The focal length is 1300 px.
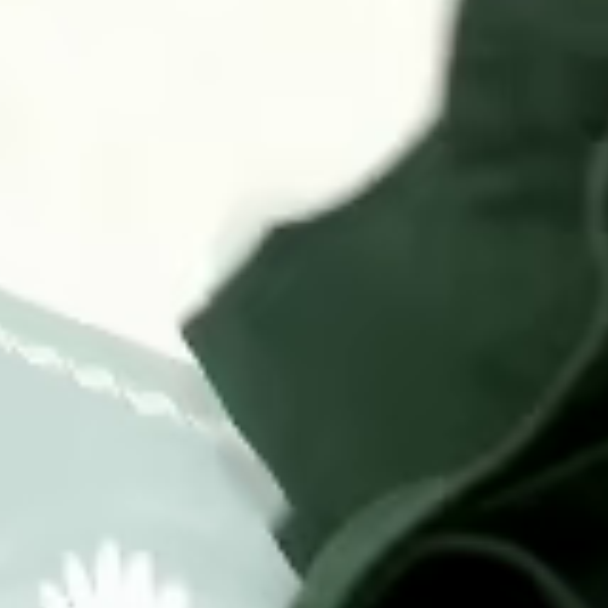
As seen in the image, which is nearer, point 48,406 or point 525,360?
point 525,360

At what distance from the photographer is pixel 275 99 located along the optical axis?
0.451 meters

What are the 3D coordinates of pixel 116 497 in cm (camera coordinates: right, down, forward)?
(-7.2, 7.4, 49.6)

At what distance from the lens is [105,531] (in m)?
0.501

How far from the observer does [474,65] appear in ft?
1.291

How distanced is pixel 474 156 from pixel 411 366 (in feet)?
0.209

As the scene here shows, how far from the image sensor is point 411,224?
1.324ft

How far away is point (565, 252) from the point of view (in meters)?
0.367

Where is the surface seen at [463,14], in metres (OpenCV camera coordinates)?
(0.046, -0.084, 0.398)

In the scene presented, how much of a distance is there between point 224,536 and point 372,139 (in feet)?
0.480

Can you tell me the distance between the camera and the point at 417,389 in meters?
0.392

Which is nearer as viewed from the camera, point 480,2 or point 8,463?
point 480,2

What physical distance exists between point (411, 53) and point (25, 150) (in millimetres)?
199

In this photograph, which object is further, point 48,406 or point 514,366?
point 48,406

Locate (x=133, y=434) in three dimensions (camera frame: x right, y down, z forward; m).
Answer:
(-0.065, 0.049, 0.491)

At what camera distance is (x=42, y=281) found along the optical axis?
533 millimetres

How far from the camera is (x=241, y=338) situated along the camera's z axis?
0.445 metres

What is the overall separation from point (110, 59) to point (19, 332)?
11.7cm

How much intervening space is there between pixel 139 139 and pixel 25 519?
0.540 ft

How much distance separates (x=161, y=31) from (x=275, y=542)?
0.193 meters

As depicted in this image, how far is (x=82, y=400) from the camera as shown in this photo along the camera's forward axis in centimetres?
51.3
